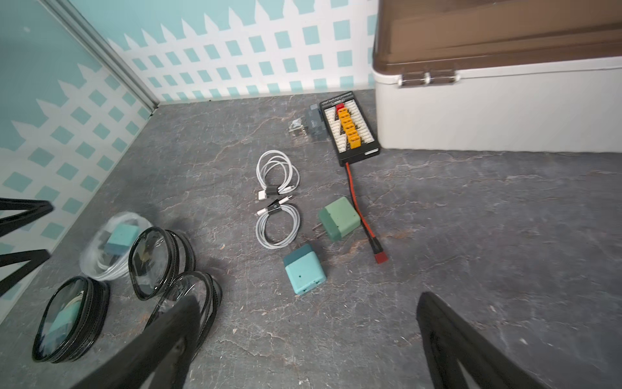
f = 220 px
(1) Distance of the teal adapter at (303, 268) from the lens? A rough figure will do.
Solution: 27 cm
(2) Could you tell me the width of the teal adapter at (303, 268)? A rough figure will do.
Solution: 4 cm
